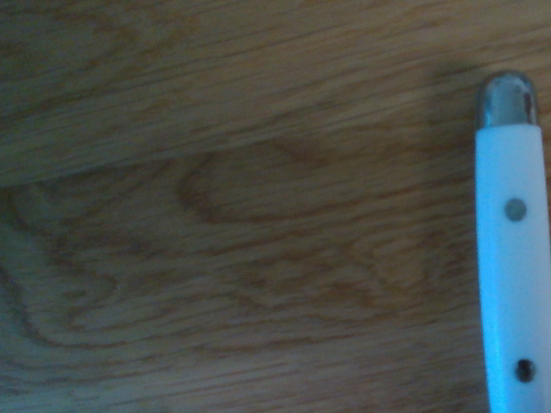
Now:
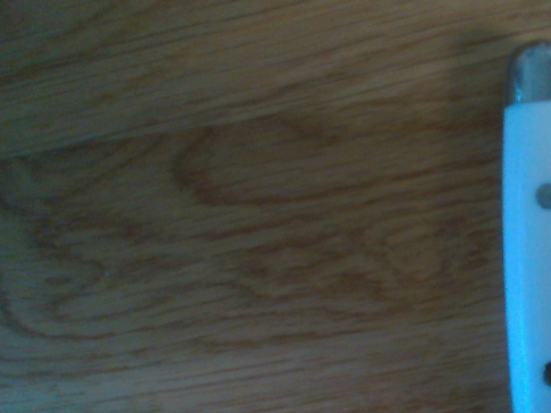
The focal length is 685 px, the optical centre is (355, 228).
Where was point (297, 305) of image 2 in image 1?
[292, 313]
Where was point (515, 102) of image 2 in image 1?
[485, 126]
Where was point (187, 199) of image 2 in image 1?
[191, 218]
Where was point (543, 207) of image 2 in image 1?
[511, 220]
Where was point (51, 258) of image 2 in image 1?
[68, 274]
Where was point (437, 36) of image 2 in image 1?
[415, 68]
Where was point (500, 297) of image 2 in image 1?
[477, 303]
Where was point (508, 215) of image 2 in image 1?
[481, 227]
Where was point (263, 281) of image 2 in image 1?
[261, 292]
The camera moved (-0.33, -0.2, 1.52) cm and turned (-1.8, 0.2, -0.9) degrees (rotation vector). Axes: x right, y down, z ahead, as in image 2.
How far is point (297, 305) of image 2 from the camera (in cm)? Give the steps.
In image 1: (292, 313)
Lens distortion: small
With the camera's turn undone = (292, 313) rotated by (1.8, -0.2, 0.9) degrees = (289, 290)
Shift in y = 290 - 305 = -15 px
Pixels from centre = 290 - 228 = 62 px
Depth = (focal length * move down - pixels from centre * move ahead) / shift = (685 * (-0.2) - 62 * 1.52) / (-15) = (-137 - 94.24) / (-15) = -231.24 / (-15) = 15.4 cm
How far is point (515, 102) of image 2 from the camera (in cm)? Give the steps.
In image 1: (485, 126)
Lens distortion: small
With the camera's turn undone = (485, 126) rotated by (1.8, -0.2, 0.9) degrees = (485, 106)
Shift in x = 485 - 515 = -30 px
Pixels from centre = 485 - 355 = 130 px
Depth = (focal length * move right - pixels from centre * move ahead) / shift = (685 * (-0.33) - 130 * 1.52) / (-30) = (-226.05 - 197.6) / (-30) = -423.65 / (-30) = 14.1 cm
